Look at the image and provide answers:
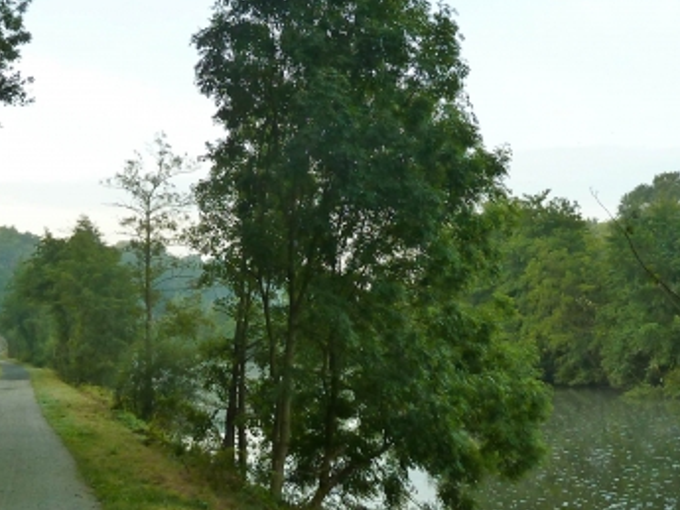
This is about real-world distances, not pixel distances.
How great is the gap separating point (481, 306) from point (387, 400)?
4.33m

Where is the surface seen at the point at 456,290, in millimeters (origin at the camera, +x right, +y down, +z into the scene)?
(2008, 607, 16485)

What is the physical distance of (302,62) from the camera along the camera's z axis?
14.5 meters

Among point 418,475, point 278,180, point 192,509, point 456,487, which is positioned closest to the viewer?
point 192,509

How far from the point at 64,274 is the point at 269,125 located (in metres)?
30.5

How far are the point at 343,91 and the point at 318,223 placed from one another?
2.18 meters

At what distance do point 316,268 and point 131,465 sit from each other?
15.5 feet

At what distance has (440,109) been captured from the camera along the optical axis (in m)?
15.5

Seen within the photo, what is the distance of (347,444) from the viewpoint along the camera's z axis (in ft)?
55.6

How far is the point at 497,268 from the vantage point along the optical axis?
17.4 m

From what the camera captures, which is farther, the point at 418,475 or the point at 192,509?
the point at 418,475

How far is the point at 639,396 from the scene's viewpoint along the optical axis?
4634 cm

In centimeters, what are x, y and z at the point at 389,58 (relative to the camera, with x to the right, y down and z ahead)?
(78, -318, 1503)

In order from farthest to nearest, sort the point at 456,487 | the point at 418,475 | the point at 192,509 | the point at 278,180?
the point at 418,475 → the point at 456,487 → the point at 278,180 → the point at 192,509

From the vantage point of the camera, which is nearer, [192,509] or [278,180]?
[192,509]

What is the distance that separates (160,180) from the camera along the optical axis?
2853 centimetres

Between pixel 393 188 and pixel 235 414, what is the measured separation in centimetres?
671

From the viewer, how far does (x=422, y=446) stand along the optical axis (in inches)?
626

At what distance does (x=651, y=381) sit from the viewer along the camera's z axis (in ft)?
158

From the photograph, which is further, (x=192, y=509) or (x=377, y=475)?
(x=377, y=475)

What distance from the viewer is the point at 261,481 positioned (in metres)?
16.9

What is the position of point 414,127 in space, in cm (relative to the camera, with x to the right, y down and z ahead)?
(118, -204, 1488)

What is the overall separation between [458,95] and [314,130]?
303 centimetres
